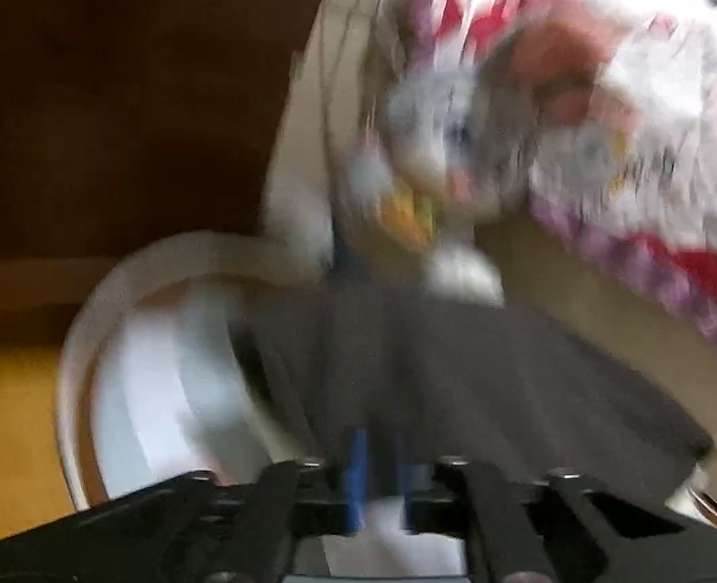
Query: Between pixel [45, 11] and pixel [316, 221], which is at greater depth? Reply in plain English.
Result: Of pixel [45, 11] and pixel [316, 221], the camera is farther from pixel [316, 221].
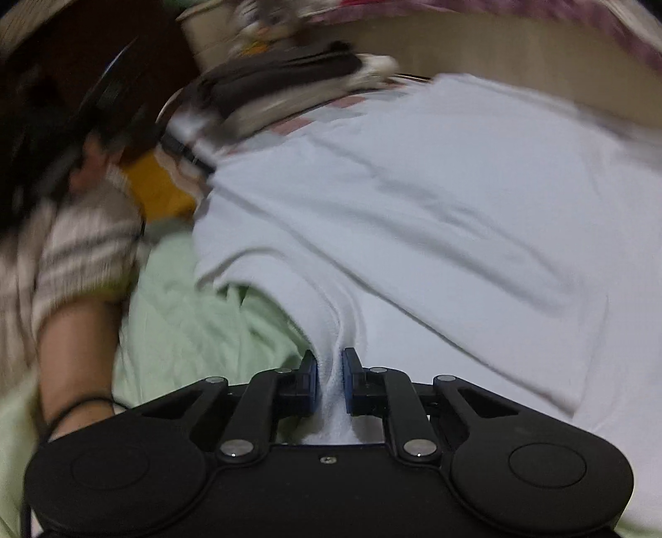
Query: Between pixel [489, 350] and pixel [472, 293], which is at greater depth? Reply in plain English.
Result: Of pixel [489, 350] and pixel [472, 293], the camera is farther from pixel [472, 293].
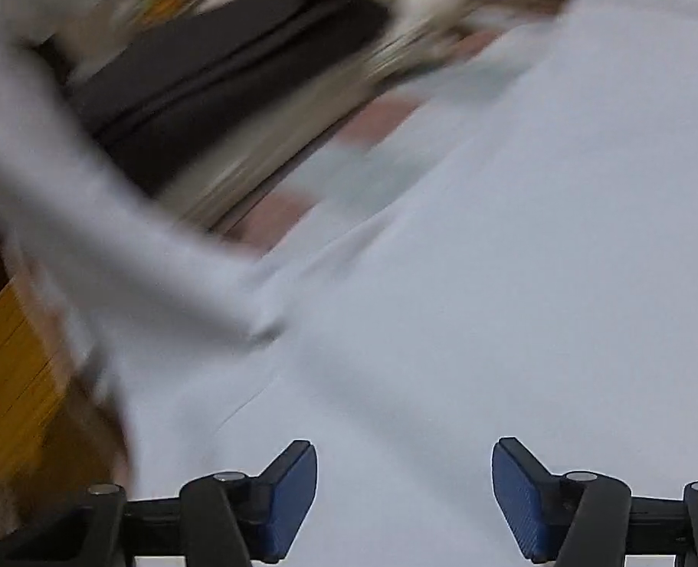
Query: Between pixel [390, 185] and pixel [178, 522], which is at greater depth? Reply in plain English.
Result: Of pixel [390, 185] and pixel [178, 522], the camera is farther from pixel [390, 185].
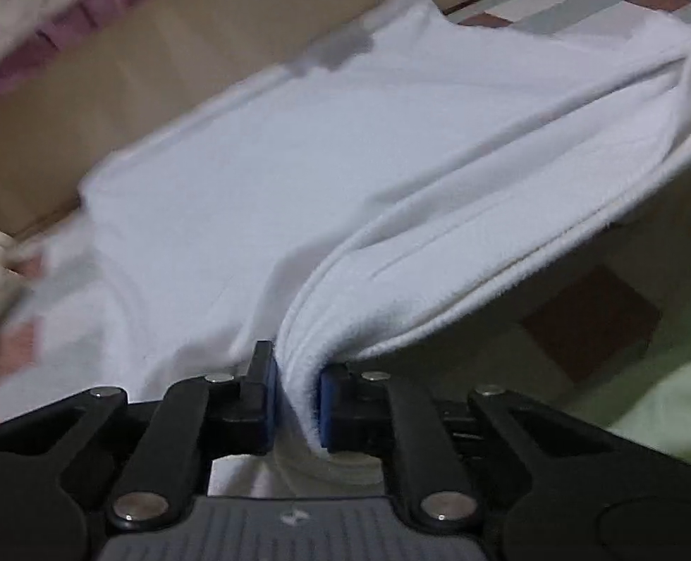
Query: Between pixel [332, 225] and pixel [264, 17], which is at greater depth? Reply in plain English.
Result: Of pixel [332, 225] and pixel [264, 17], the camera is farther from pixel [264, 17].
